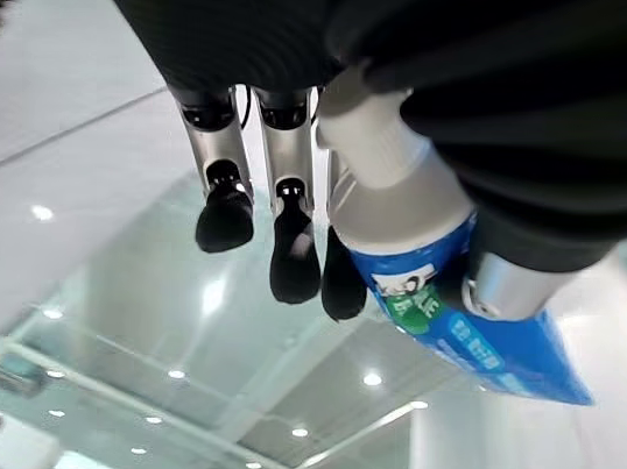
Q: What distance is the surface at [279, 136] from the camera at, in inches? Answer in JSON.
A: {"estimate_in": 5.7}
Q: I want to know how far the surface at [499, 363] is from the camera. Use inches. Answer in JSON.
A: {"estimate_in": 4.6}
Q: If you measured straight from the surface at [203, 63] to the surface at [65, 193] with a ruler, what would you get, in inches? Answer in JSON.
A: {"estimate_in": 30.5}
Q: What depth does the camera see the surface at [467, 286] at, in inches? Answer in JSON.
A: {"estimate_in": 4.1}
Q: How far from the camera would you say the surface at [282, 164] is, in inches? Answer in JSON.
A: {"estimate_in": 6.2}
